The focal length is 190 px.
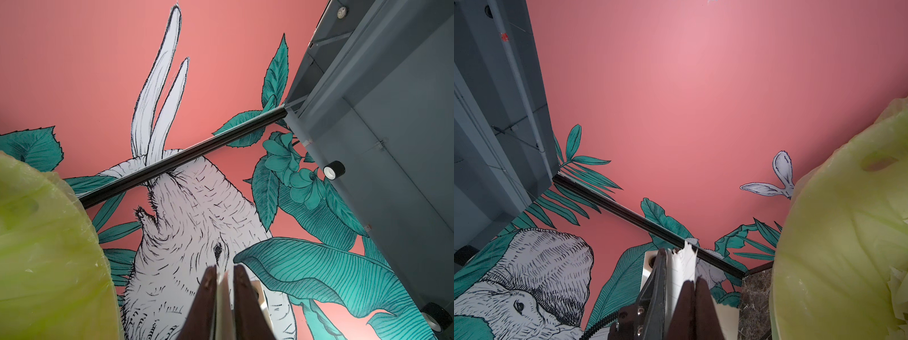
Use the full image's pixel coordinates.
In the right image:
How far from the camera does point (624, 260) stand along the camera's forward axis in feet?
2.55

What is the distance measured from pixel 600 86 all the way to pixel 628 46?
0.14 m

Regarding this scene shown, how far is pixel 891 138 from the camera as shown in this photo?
184 millimetres

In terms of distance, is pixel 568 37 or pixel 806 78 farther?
pixel 568 37

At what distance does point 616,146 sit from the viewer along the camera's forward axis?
642mm

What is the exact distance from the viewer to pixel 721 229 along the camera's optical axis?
0.71 meters

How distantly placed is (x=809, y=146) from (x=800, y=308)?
1.003 ft

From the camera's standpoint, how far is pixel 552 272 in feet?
2.25

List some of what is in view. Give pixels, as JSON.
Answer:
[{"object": "torn receipt scrap", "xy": [685, 265]}]

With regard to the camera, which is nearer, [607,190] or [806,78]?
[806,78]

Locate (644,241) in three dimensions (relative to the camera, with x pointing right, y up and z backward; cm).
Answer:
(-15.9, -29.2, -84.2)

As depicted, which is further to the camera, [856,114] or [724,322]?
[724,322]

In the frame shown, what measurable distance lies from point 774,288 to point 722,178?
0.34 meters

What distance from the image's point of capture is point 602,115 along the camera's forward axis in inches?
22.90

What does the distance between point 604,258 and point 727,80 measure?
73.4cm

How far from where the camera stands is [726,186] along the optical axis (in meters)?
0.56

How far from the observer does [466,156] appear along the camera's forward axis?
7.202 ft

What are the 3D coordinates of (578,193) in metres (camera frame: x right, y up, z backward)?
(-0.445, -0.099, -0.866)
